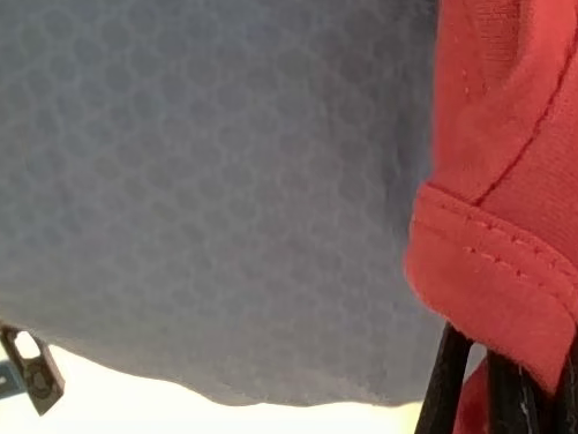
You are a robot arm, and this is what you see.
### Next: the point at (88, 157) or the point at (6, 291), which is closer to the camera? Reply in plain English.
The point at (88, 157) is closer to the camera.

### Is it more than 30 cm from the camera to the point at (290, 380)? (yes/no)
no

### Looking at this photo, what's the depth of the point at (106, 192) (cm)? Round it. Reply in plain English.
The point at (106, 192) sits about 20 cm away.

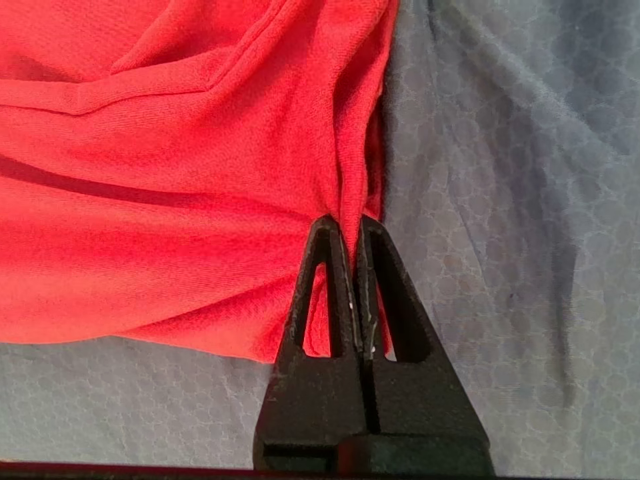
### Next: the point at (185, 338) or the point at (231, 382), which is closer to the camera? Reply in plain English.
The point at (185, 338) is closer to the camera.

### Is it more than 6.3 cm from the camera to the point at (348, 209)? (yes/no)
yes

### Looking at this photo, what's the depth of the point at (117, 37) (cm)? Round it. Reply in plain English.
The point at (117, 37) sits about 13 cm away.

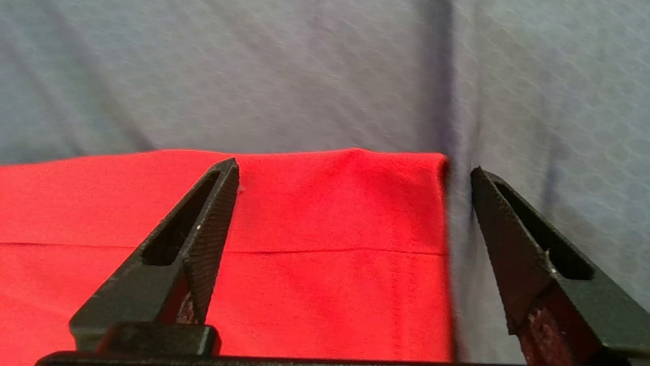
### Next: the point at (129, 286) or the point at (318, 225), which is closer to the camera? Reply in plain English.
The point at (129, 286) is closer to the camera.

### Is it more than 8 cm from the camera to the point at (532, 22)? (yes/no)
yes

### Looking at this photo, what's the depth of the point at (566, 344) (cm)? Round it. Reply in plain English.
The point at (566, 344) sits about 7 cm away.

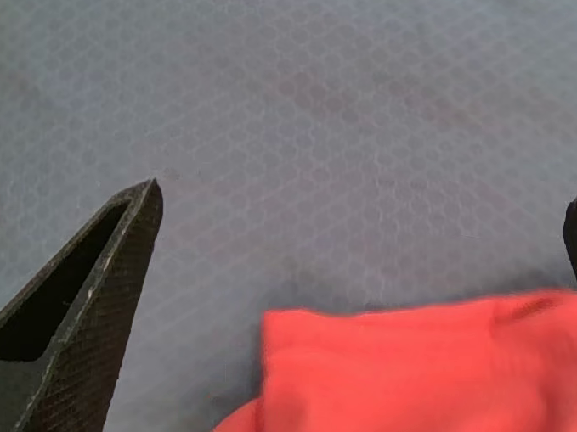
### Is it more than 9 cm from the camera to the point at (251, 355)? (yes/no)
yes

### Looking at this photo, what's the depth of the point at (404, 84) (cm)? Round it. Reply in plain English.
The point at (404, 84) sits about 23 cm away.

